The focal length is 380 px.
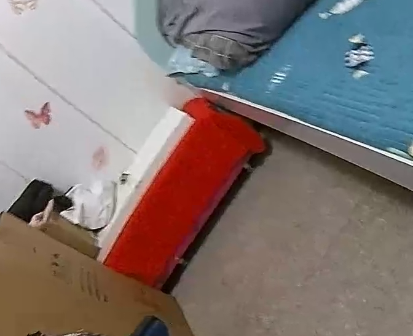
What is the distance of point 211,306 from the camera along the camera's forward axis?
137.4 cm

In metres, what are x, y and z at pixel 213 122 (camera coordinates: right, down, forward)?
(0.024, -0.176, 1.484)

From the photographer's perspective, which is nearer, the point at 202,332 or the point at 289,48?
the point at 289,48

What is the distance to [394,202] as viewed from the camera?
959 mm

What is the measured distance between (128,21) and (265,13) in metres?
0.779

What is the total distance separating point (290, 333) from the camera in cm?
101.4

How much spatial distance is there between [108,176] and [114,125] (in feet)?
0.791

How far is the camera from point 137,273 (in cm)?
153.4

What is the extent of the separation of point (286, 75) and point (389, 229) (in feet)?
1.634

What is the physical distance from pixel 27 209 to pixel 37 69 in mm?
586

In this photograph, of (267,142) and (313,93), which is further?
(267,142)

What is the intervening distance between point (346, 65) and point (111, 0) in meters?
1.211

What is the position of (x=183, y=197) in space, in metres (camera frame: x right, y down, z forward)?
(-0.094, 0.117, 1.524)

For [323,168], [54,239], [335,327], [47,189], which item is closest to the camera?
[335,327]

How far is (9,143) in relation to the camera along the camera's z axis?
1.581 metres

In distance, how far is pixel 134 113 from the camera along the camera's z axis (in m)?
1.740

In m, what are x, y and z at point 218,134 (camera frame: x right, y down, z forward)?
(0.045, -0.132, 1.504)

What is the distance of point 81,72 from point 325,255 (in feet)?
4.190

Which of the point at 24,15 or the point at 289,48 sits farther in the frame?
the point at 24,15

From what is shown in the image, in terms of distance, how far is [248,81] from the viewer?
1.109 meters

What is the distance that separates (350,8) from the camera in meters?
0.907

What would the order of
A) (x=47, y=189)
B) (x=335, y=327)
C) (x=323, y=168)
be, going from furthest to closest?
(x=47, y=189) > (x=323, y=168) > (x=335, y=327)

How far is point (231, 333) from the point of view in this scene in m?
1.211
